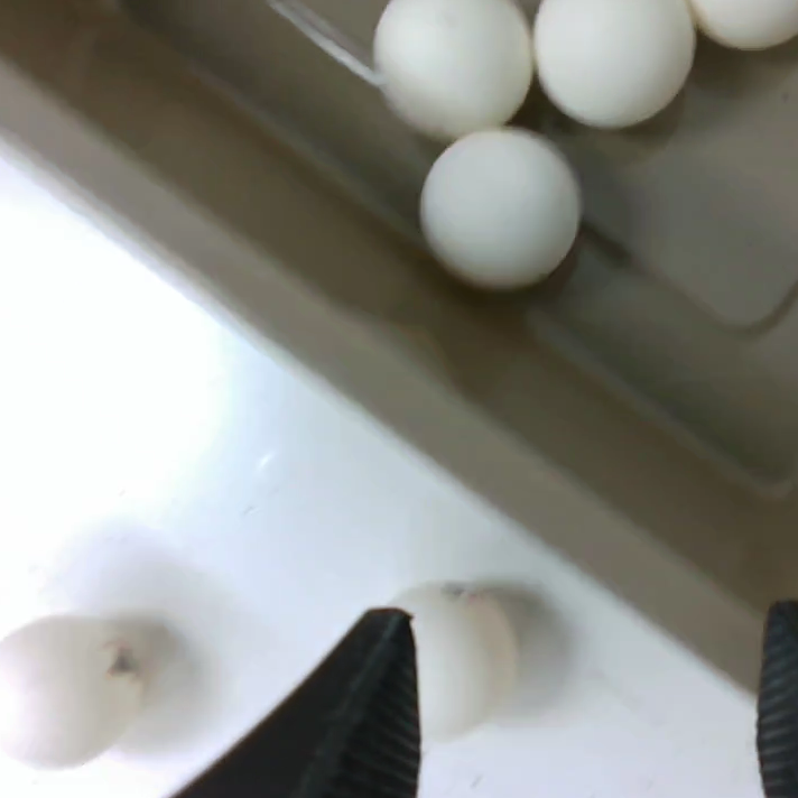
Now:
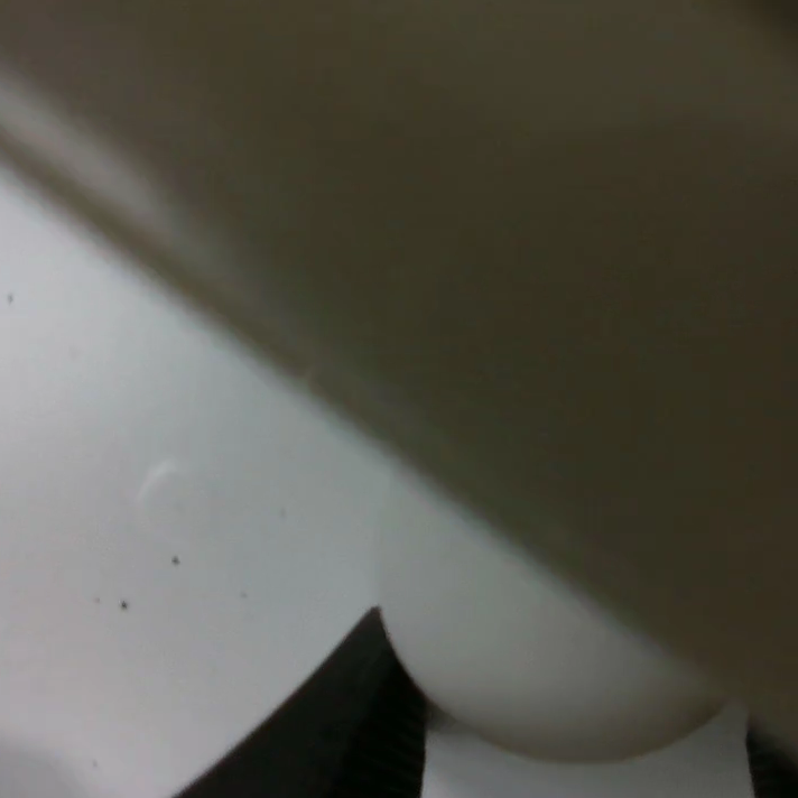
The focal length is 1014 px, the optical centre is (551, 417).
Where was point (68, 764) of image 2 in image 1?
[224, 572]
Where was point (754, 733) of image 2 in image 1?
on the gripper
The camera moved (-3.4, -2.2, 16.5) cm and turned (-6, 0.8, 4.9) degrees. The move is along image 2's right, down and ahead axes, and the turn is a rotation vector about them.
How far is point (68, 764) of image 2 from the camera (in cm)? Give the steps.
In image 1: (224, 572)
Lens distortion: small
With the camera's turn undone = (224, 572) rotated by (6, -0.8, -4.9) degrees = (222, 493)
Shift in y = 493 - 764 = -271 px
Pixels from centre = 493 - 417 = 76 px
Depth = (focal length * move down - pixels from centre * move ahead) / shift = (1014 * (-2.2) - 76 * 16.5) / (-271) = (-2230.8 - 1254) / (-271) = -3484.8 / (-271) = 12.9 cm
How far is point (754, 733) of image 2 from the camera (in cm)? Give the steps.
In image 1: it moves with the camera, so can't triangulate
Depth ≈ 11.7 cm
